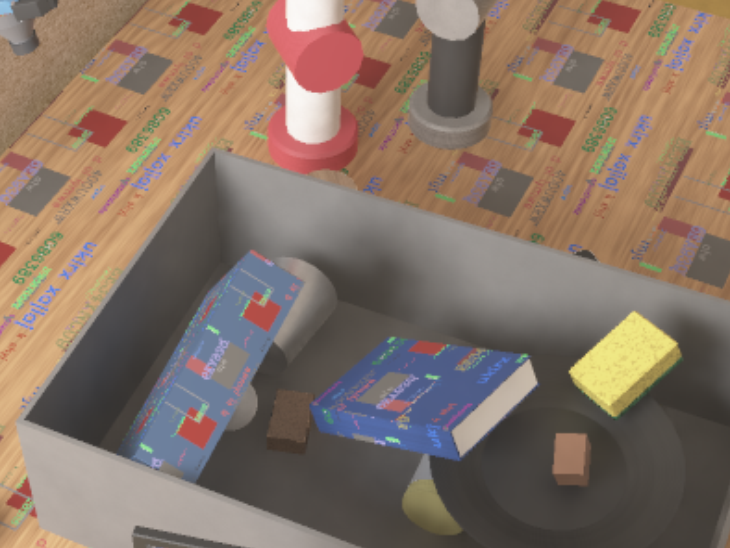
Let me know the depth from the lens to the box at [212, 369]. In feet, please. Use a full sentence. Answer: The camera depth at the box at [212, 369] is 4.3 feet.
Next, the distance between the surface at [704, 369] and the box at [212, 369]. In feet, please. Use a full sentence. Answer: The estimated distance from the box at [212, 369] to the surface at [704, 369] is 1.6 feet.
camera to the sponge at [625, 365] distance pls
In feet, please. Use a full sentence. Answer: The image puts the sponge at [625, 365] at a depth of 4.5 feet.
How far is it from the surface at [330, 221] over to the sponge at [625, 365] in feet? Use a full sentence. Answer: A straight line from the surface at [330, 221] to the sponge at [625, 365] would be 1.2 feet long.
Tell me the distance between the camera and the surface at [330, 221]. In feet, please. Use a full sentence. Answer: The camera depth at the surface at [330, 221] is 5.1 feet.
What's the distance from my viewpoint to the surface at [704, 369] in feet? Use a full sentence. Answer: Relative to the camera, the surface at [704, 369] sits at a depth of 4.9 feet.
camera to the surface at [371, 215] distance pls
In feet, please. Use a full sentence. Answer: Along the camera's viewing axis, the surface at [371, 215] is 5.0 feet out.
